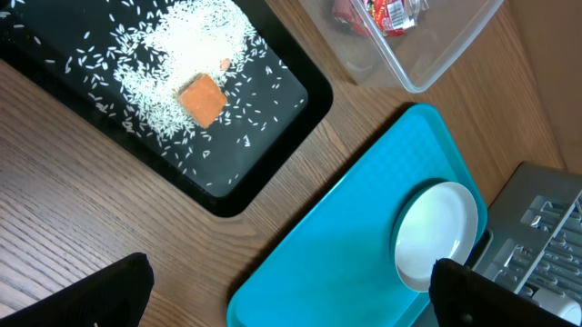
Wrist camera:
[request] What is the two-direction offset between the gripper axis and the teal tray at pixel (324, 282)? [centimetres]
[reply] 4.6 centimetres right, 26.3 centimetres down.
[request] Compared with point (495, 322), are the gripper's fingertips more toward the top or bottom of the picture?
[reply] Top.
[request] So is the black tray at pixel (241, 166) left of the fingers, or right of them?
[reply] Left.
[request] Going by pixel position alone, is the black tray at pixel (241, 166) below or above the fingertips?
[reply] Above.
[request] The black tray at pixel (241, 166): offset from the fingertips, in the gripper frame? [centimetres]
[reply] 5.7 centimetres left, 7.9 centimetres down, 23.1 centimetres forward.
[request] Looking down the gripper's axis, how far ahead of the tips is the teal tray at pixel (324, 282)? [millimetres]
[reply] Around 230 millimetres.
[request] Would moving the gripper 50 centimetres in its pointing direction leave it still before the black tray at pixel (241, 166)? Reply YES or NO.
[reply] NO.
